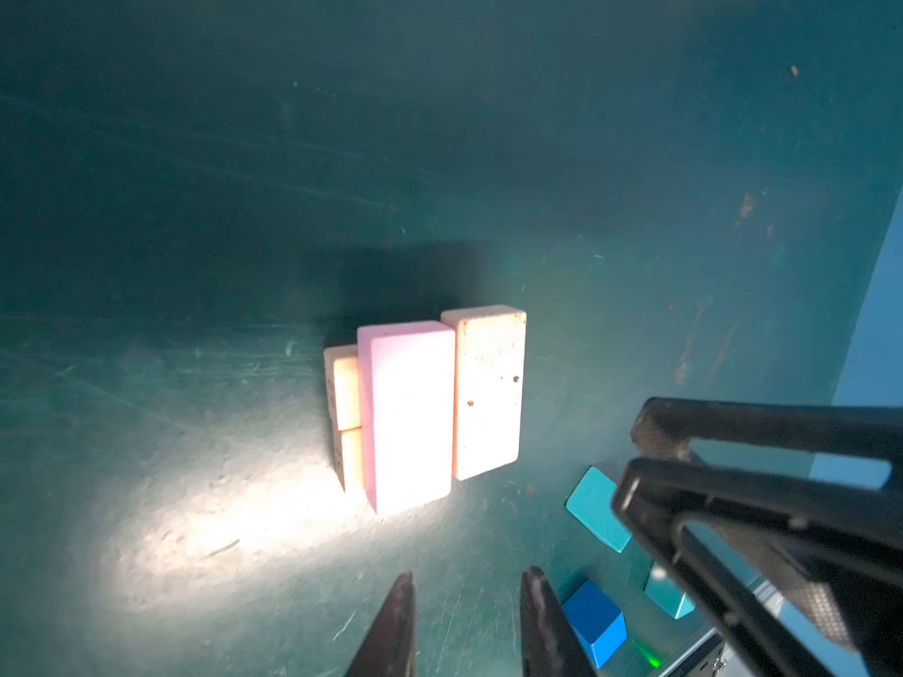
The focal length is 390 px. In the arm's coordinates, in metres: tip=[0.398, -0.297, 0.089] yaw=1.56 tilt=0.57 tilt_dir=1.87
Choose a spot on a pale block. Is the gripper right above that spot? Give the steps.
Pale block: at (492, 326)
Going straight down, the gripper lands at: (390, 478)
Gap right in the image ~ 0.040 m
Gap up in the image ~ 0.044 m
Image right, in the arm's axes = (cos(yaw), sin(yaw)) = (cos(1.56), sin(1.56)) = (0.011, 1.000)
Image up, in the arm's axes = (-sin(yaw), cos(yaw)) = (-1.000, 0.011)
Move = gap right * image right + gap up * image up = 0.040 * (0.011, 1.000) + 0.044 * (-1.000, 0.011) = (-0.044, 0.040) m
Goal = tip + move = (0.398, -0.297) + (-0.044, 0.040) = (0.354, -0.257) m
Distance to move = sqrt((-0.044)**2 + 0.040**2) = 0.059 m
Lined up (within 0.02 m)? 0.059 >= 0.02, so no
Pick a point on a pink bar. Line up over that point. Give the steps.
Pink bar: at (407, 353)
Going straight down, the gripper lands at: (390, 478)
Gap right in the image ~ 0.008 m
Gap up in the image ~ 0.040 m
Image right, in the arm's axes = (cos(yaw), sin(yaw)) = (cos(1.56), sin(1.56)) = (0.011, 1.000)
Image up, in the arm's axes = (-sin(yaw), cos(yaw)) = (-1.000, 0.011)
Move = gap right * image right + gap up * image up = 0.008 * (0.011, 1.000) + 0.040 * (-1.000, 0.011) = (-0.040, 0.008) m
Goal = tip + move = (0.398, -0.297) + (-0.040, 0.008) = (0.358, -0.289) m
Distance to move = sqrt((-0.040)**2 + 0.008**2) = 0.041 m
Lined up before moving (within 0.02 m)? 0.041 >= 0.02, so no
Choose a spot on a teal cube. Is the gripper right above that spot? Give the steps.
Teal cube: at (589, 500)
Going straight down, the gripper lands at: (390, 478)
Gap right in the image ~ 0.134 m
Gap up in the image ~ -0.075 m
Image right, in the arm's axes = (cos(yaw), sin(yaw)) = (cos(1.56), sin(1.56)) = (0.011, 1.000)
Image up, in the arm's axes = (-sin(yaw), cos(yaw)) = (-1.000, 0.011)
Move = gap right * image right + gap up * image up = 0.134 * (0.011, 1.000) + (-0.075) * (-1.000, 0.011) = (0.076, 0.133) m
Goal = tip + move = (0.398, -0.297) + (0.076, 0.133) = (0.474, -0.164) m
Distance to move = sqrt(0.076**2 + 0.133**2) = 0.153 m
Lined up (within 0.02 m)? 0.153 >= 0.02, so no
